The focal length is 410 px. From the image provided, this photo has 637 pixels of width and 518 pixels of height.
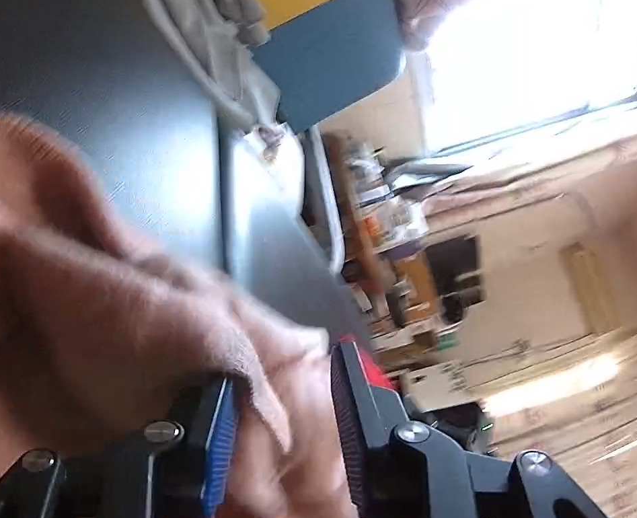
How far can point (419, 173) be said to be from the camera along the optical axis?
191.6cm

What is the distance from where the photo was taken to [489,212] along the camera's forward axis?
202.5cm

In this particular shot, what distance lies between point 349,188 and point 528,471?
5.106 ft

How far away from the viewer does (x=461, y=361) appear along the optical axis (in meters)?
3.278

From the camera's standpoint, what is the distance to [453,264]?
2.904m

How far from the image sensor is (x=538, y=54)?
1.453 m

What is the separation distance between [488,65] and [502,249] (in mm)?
1832

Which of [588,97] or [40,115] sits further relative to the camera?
[588,97]

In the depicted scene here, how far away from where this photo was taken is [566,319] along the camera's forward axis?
3121 millimetres

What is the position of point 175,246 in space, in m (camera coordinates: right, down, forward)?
(-0.106, -0.009, 0.292)

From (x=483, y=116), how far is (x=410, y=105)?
18.10 inches

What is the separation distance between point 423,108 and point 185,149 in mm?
1541

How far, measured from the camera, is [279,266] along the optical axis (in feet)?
1.724

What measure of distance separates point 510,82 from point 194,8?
153.7 cm

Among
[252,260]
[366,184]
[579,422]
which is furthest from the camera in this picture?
[579,422]

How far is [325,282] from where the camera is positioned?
2.466ft

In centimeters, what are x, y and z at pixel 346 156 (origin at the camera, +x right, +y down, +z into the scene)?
(11.9, -42.3, 166.3)

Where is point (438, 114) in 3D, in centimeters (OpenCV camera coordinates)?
(55.8, -64.9, 173.9)

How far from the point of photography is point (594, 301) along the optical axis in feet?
9.840

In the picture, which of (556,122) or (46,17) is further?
(556,122)

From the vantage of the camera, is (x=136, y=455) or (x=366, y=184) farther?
(x=366, y=184)

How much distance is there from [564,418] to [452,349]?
1179 mm

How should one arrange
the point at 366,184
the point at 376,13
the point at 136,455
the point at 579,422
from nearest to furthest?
the point at 136,455 → the point at 376,13 → the point at 366,184 → the point at 579,422
